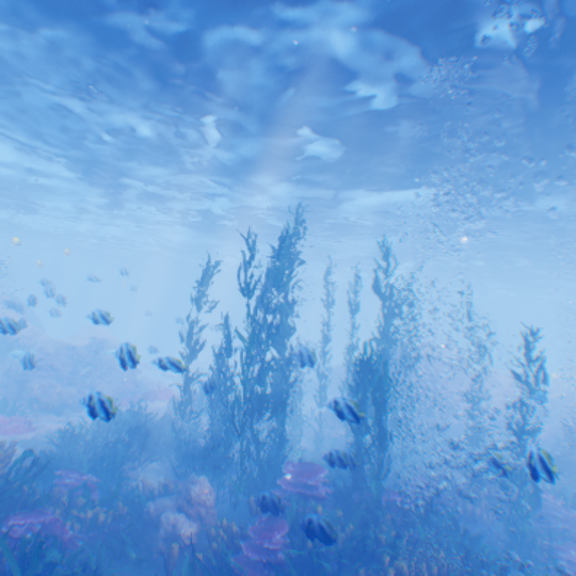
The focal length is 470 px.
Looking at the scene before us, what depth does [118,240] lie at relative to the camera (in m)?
48.1

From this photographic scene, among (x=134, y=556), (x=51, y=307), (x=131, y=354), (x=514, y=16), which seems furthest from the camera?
(x=51, y=307)

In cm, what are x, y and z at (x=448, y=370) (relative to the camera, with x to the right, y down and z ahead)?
(869, 439, 2832)

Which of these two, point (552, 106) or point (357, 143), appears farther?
point (357, 143)

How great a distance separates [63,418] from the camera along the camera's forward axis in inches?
792

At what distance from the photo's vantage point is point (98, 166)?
23.3m

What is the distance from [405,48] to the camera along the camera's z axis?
12.1 meters

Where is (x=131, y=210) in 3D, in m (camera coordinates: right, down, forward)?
(-11.75, -5.85, 33.02)

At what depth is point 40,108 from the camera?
16.5 metres

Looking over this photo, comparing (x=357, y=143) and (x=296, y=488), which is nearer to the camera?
(x=296, y=488)

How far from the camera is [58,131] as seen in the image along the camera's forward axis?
18762mm

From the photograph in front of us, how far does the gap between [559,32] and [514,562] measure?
12.4 metres

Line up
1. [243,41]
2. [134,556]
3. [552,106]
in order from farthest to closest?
[552,106] → [243,41] → [134,556]

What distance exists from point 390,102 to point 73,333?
25240 millimetres

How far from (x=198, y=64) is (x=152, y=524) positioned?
12377mm

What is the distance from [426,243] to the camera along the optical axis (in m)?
36.6

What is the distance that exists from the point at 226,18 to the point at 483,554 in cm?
1363

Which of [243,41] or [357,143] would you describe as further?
[357,143]

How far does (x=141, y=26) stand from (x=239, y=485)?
1228 cm

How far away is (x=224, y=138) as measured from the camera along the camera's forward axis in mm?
18646

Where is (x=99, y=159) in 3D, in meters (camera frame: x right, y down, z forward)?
(-9.65, -6.59, 22.10)

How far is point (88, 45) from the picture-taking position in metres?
12.2

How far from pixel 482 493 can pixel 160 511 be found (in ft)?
34.2
